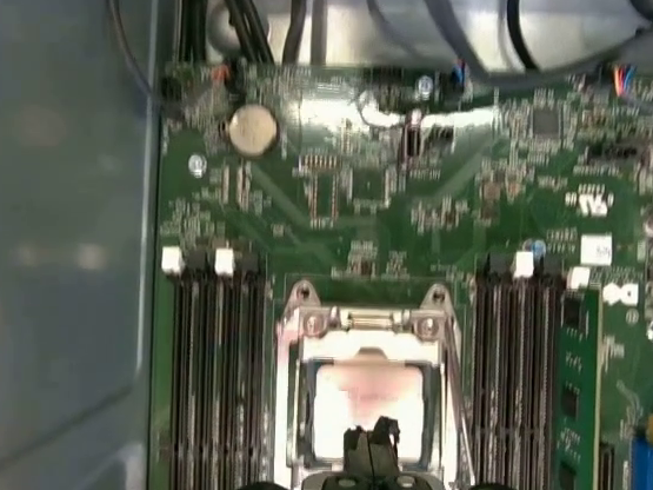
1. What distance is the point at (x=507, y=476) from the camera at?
It's roughly 188 mm from the lens.
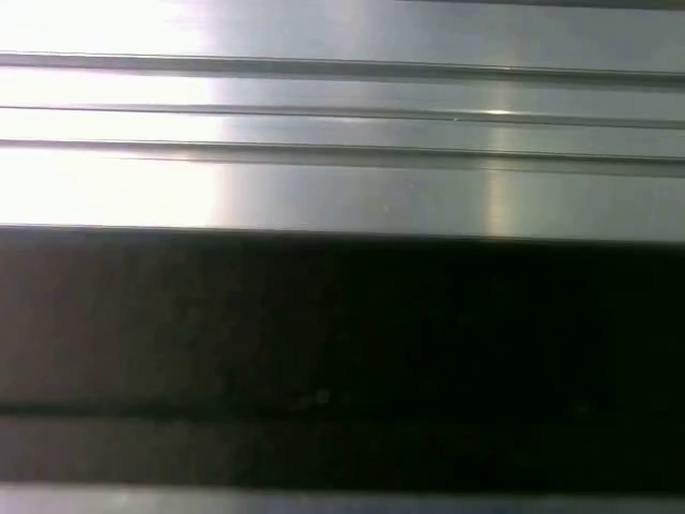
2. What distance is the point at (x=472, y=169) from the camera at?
It's roughly 196 mm from the lens.
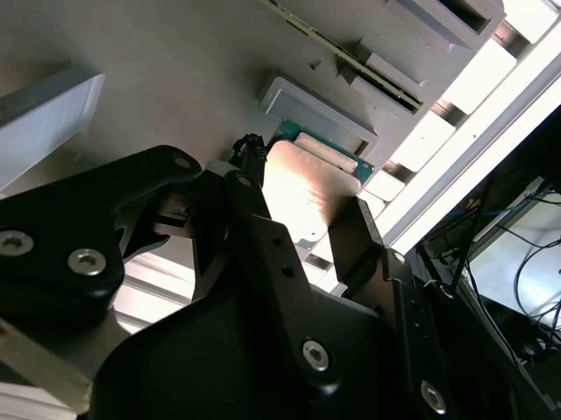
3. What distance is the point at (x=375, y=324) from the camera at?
It's roughly 89 mm from the lens.
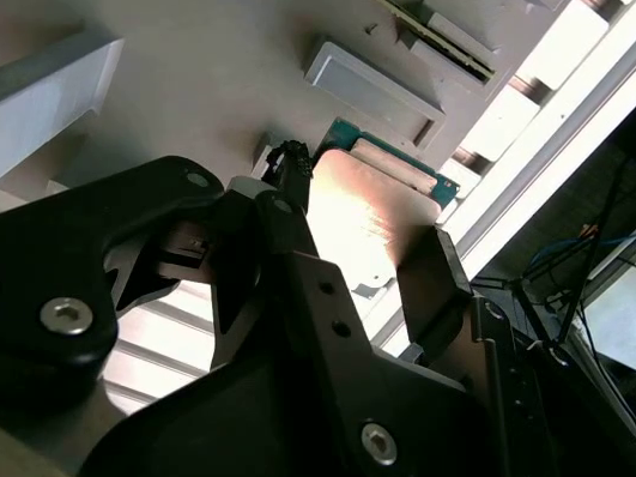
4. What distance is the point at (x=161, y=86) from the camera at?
It's roughly 196 mm from the lens.
